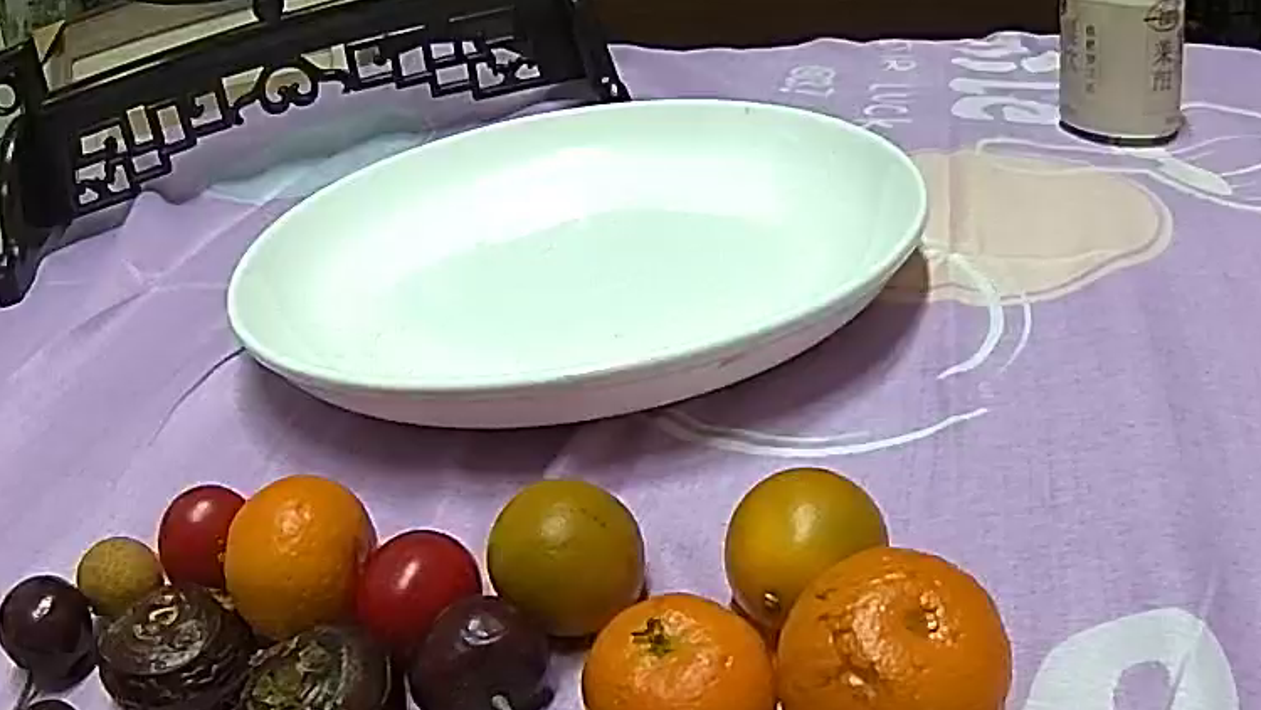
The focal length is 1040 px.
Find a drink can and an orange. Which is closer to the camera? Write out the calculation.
Drink can: at (1123, 4), depth ≈ 43.2 cm
Orange: at (890, 657), depth ≈ 17.9 cm
Depths: 17.9 < 43.2
Closer: orange
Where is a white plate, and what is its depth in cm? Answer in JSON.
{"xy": [582, 261], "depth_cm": 39.4}
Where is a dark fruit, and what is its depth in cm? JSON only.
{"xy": [480, 657], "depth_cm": 20.6}
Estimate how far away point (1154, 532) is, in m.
0.237
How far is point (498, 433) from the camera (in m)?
0.310
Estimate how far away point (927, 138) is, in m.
0.489
